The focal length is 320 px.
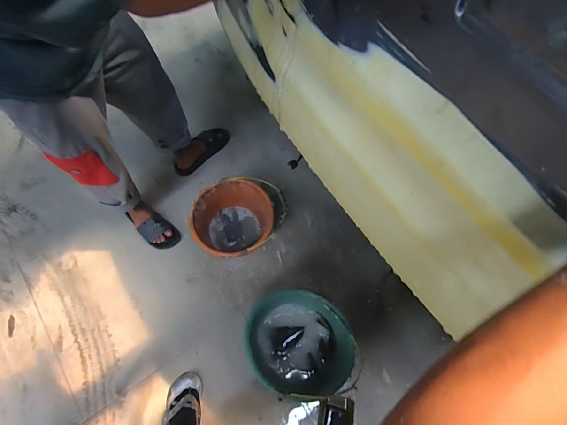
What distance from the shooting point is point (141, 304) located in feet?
3.597

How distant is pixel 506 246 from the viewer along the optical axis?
35.3 centimetres

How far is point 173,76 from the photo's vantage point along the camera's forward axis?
1.472 meters

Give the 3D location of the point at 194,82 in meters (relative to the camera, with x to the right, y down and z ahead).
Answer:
(-0.454, -0.651, 1.560)

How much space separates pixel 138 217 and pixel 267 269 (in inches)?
20.46

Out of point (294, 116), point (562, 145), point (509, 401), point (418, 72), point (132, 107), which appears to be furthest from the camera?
point (132, 107)

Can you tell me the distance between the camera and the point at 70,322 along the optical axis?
1.039 metres

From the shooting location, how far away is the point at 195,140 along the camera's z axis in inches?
50.14

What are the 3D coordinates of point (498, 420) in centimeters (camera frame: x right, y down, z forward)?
(11.0, 10.8, 18.0)

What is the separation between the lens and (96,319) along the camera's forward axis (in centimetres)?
106.1

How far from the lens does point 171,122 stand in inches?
40.56

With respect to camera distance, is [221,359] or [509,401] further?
[221,359]

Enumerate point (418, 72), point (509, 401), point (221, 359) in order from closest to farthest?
point (509, 401) → point (418, 72) → point (221, 359)

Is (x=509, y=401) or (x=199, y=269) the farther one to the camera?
(x=199, y=269)

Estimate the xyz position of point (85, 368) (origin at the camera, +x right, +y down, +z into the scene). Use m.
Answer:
(-0.665, 0.524, 1.001)

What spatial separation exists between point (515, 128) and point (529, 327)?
0.665 ft

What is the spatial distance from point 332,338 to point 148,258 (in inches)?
27.67

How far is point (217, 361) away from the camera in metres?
1.065

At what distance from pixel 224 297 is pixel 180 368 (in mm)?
271

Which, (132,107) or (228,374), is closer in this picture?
(132,107)

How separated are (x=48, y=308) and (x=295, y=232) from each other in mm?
934

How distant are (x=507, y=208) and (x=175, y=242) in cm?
104.4

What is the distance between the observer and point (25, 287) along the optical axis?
3.503 feet
